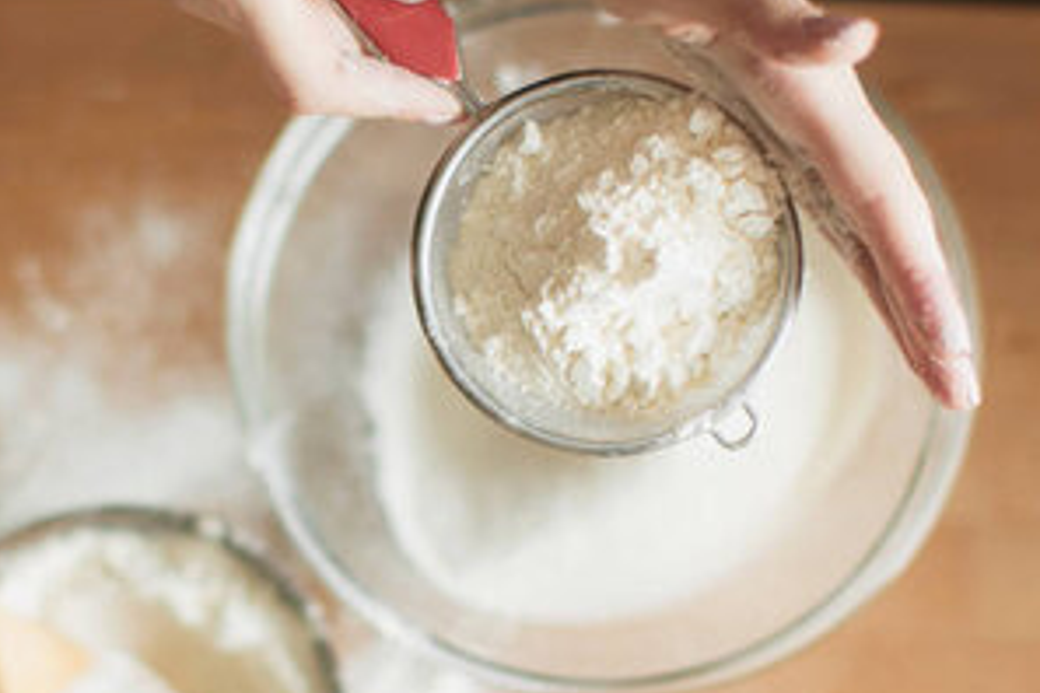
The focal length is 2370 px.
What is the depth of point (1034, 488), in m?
0.828
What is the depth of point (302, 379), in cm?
78.8
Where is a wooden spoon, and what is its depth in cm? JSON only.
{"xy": [36, 666], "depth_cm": 79.6}
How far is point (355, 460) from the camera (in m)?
0.783
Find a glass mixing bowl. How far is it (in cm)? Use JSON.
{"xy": [341, 442], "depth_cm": 78.5}
